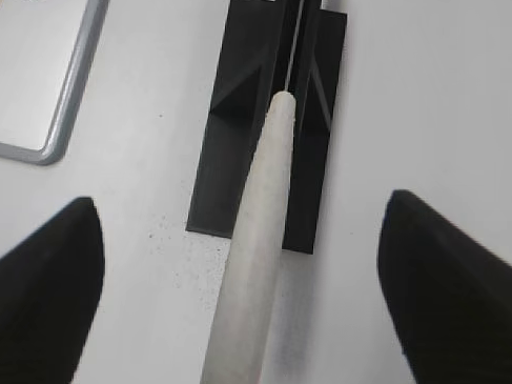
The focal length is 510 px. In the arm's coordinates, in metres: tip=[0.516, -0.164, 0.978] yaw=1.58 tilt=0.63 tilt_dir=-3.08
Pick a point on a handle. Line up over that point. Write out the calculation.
Handle: at (259, 240)
Spot straight below the gripper: (247, 232)
Offset right in the picture ≈ 0.004 m
Offset up in the picture ≈ -0.002 m
Picture right, in the arm's axes = (cos(yaw), sin(yaw)) = (cos(1.58), sin(1.58)) = (-0.009, 1.000)
Picture up, in the arm's axes = (-sin(yaw), cos(yaw)) = (-1.000, -0.009)
Move = offset right × picture right + offset up × picture up = 0.004 × (-0.009, 1.000) + (-0.002) × (-1.000, -0.009) = (0.002, 0.004) m
Goal = tip + move = (0.516, -0.164) + (0.002, 0.004) = (0.518, -0.160) m
Length of the move = √(0.002² + 0.004²) = 0.004 m
Lined up already (within 0.02 m)? 0.004 < 0.02, so yes
